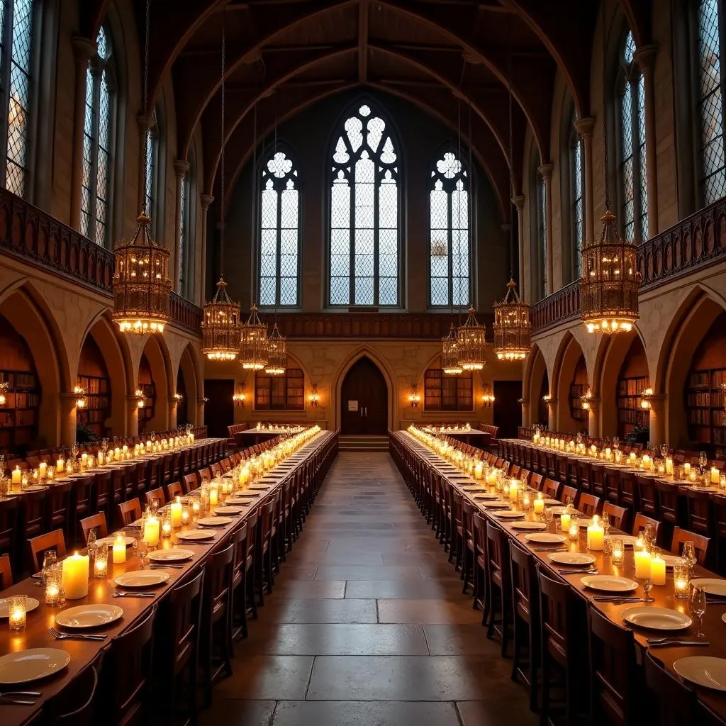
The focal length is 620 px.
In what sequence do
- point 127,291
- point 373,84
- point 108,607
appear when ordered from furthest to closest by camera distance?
point 373,84, point 127,291, point 108,607

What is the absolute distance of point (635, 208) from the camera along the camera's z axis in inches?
618

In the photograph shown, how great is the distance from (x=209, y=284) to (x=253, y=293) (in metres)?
1.83

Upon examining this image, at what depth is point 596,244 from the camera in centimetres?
887

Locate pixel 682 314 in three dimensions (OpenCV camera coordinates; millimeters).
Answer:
(6540, -994, 12688)

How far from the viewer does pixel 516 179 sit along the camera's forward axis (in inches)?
930

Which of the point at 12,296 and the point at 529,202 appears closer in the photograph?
the point at 12,296

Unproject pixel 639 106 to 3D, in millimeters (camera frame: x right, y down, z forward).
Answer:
(7100, -6589, 15930)

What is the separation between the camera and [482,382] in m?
25.5

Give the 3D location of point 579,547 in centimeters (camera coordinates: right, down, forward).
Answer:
(170, 145, 486)

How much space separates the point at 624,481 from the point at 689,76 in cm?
904

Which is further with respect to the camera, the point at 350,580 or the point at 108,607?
the point at 350,580

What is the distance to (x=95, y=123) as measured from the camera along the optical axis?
15.9m

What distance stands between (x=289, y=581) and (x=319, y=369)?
18645mm

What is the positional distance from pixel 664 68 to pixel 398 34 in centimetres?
1131

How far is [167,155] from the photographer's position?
66.3 feet

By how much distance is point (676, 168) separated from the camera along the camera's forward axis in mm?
13281

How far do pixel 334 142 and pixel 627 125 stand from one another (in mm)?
13253

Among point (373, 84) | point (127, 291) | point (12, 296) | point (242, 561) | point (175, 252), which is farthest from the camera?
point (373, 84)

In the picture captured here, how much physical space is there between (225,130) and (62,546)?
69.2ft

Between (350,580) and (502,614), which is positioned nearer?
(502,614)

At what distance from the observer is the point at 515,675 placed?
452cm

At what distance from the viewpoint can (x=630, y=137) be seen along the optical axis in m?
16.3
